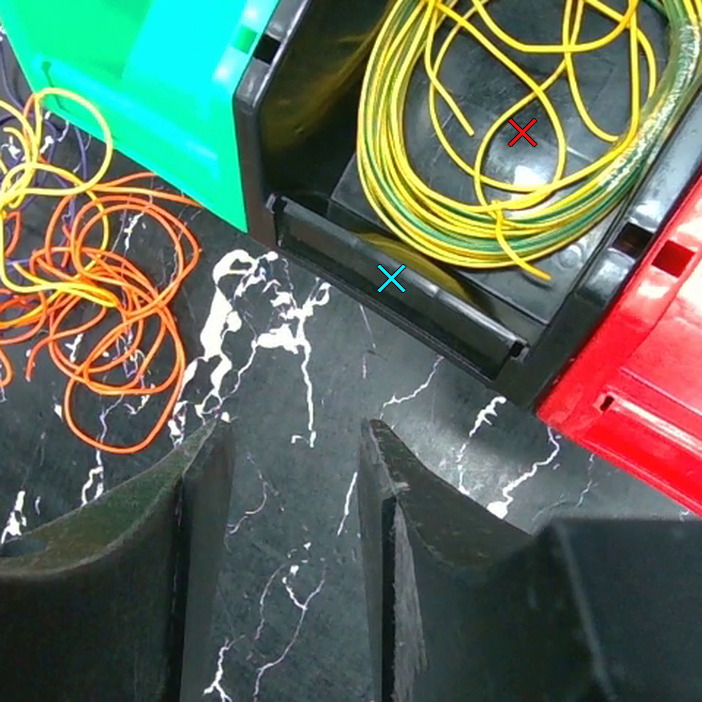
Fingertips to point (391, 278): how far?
78 mm.

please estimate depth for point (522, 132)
227 mm.

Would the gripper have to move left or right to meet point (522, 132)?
Right.

